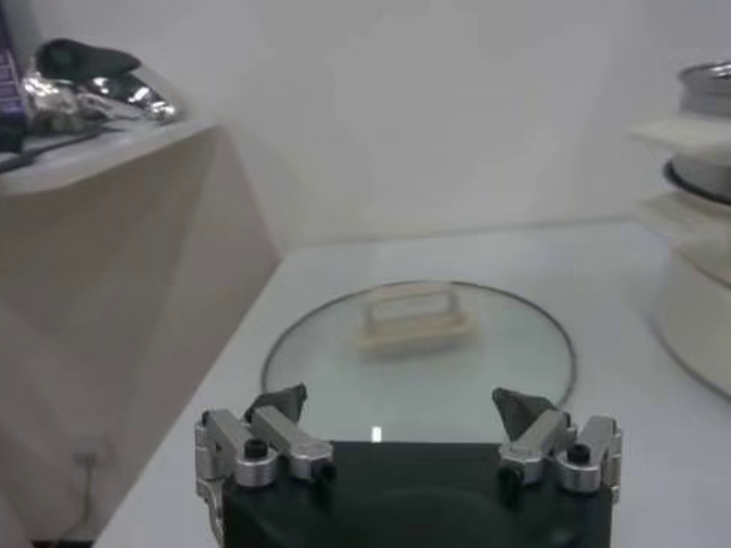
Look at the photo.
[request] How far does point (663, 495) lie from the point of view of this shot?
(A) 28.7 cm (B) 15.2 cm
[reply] A
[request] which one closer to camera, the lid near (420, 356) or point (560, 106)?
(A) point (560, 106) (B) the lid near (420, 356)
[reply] B
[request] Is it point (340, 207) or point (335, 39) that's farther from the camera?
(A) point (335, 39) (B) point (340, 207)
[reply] B
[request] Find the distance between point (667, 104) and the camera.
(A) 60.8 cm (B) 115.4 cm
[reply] A
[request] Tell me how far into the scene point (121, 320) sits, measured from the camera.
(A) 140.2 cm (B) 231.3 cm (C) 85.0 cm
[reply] C
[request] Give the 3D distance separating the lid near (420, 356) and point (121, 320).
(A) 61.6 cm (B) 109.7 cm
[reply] A
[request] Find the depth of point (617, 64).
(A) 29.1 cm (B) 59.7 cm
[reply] B
